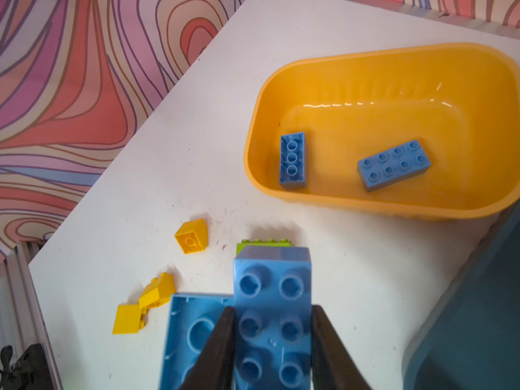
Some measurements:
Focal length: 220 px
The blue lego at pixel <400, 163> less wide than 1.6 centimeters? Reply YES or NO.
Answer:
NO
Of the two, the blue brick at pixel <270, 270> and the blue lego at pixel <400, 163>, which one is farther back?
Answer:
the blue lego
